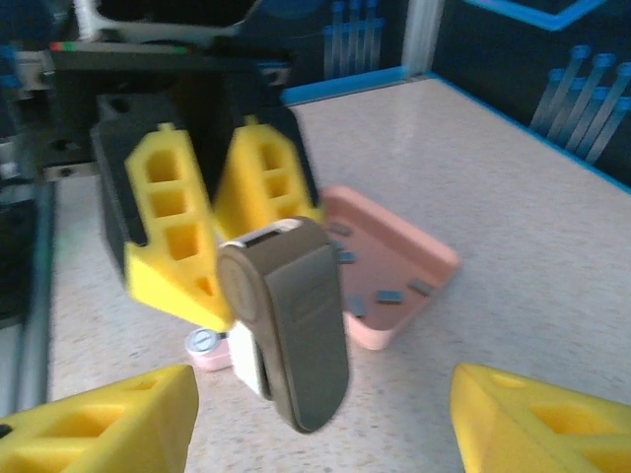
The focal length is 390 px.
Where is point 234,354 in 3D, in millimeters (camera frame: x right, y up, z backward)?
(-29, -39, -133)

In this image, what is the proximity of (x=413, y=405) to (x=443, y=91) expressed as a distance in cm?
63.5

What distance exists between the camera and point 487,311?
0.380 meters

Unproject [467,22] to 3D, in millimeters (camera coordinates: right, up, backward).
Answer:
(285, 413, -722)

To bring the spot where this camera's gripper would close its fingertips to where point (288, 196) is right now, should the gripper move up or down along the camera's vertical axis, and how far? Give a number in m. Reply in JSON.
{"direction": "up", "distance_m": 0.050}

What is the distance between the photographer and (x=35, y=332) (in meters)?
0.364

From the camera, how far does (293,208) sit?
13.8 cm

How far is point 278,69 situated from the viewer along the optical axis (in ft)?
0.529

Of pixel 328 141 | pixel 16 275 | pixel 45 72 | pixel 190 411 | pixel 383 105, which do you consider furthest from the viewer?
pixel 383 105

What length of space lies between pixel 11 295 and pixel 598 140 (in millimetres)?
778

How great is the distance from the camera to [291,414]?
4.45 inches

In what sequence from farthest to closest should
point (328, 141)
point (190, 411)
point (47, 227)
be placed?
point (328, 141)
point (47, 227)
point (190, 411)

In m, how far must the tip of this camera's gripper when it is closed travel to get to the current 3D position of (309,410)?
0.028

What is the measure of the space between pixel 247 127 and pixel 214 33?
0.042m

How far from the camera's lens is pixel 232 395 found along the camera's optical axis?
1.053 feet

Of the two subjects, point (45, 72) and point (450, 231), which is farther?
point (450, 231)

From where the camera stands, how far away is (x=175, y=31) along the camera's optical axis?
0.135 meters

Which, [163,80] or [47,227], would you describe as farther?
[47,227]

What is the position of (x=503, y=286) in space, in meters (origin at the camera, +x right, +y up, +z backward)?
(0.195, -0.048, -0.403)

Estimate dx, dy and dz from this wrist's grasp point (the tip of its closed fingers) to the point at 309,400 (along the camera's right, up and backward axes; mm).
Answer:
(-4, -13, -22)

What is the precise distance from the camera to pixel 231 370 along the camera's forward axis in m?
0.338

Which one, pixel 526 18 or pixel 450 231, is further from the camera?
pixel 526 18

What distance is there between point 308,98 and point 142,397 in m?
0.768

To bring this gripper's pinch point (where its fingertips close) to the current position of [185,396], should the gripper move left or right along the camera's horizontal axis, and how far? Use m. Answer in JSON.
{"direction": "left", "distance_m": 0.031}

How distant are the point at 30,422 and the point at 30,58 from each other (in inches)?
3.97

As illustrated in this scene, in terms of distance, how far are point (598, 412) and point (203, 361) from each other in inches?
11.90

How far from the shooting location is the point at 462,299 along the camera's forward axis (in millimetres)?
391
